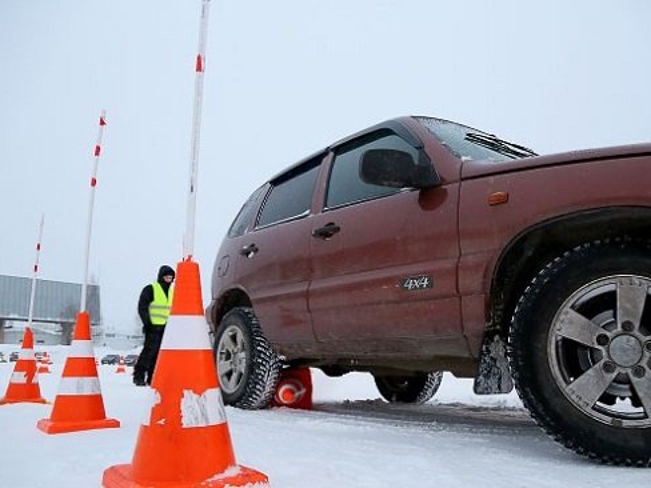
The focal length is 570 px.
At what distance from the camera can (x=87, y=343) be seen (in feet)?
11.7

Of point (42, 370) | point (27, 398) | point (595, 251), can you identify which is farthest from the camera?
point (42, 370)

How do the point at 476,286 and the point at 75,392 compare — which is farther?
the point at 75,392

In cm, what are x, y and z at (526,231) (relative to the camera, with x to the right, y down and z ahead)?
(89, -6, 248)

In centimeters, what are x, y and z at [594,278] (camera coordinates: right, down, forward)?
(109, 14, 225)

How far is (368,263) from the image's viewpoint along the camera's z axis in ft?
10.6

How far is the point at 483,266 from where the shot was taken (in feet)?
8.59

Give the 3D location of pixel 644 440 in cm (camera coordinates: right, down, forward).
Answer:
(119, 74, 208)

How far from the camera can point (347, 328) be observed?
3.37 metres

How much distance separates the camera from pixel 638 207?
221cm

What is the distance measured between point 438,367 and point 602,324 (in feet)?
3.71

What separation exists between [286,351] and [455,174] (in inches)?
75.0

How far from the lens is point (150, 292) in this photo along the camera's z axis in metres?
7.91

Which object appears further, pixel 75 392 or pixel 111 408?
pixel 111 408

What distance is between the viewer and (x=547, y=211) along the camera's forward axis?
7.93ft

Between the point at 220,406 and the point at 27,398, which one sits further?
the point at 27,398

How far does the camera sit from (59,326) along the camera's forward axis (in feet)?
243

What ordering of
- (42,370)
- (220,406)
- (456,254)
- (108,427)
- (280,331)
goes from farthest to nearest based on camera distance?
(42,370) > (280,331) > (108,427) > (456,254) > (220,406)

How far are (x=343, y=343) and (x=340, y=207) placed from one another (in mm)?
867

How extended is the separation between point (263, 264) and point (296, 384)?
1128mm

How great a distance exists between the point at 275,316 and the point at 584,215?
7.62ft

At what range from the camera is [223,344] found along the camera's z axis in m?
4.72

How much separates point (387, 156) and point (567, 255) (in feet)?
3.31
